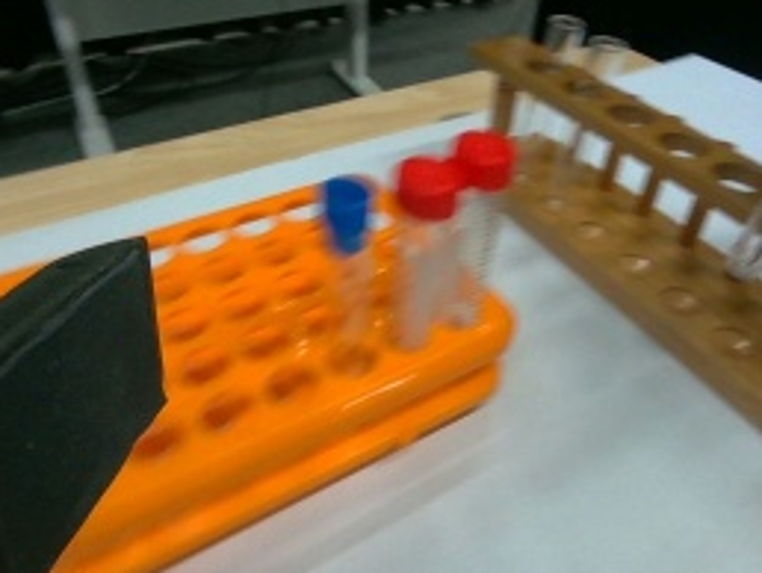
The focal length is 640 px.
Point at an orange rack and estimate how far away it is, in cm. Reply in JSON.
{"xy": [287, 409], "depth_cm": 20.5}
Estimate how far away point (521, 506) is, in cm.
23.3
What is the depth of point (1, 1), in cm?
181.5
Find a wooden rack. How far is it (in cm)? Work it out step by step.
Location: (636, 252)
Opposite edges: (599, 291), (726, 143)
Apparent size = √((726 − 599)² + (291 − 143)²) = 195 px
Real size ≈ 9.1 cm
Distance = focal length × real size / apparent size = 640 × 9.1 / 195 = 29.9 cm
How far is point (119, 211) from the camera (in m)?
0.365
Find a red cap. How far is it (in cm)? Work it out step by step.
Location: (432, 181)
Opposite edges: (400, 182), (455, 193)
Apparent size = √((455 − 400)² + (193 − 182)²) = 56 px
Real size ≈ 1.6 cm
Distance = focal length × real size / apparent size = 640 × 1.6 / 56 = 18.3 cm
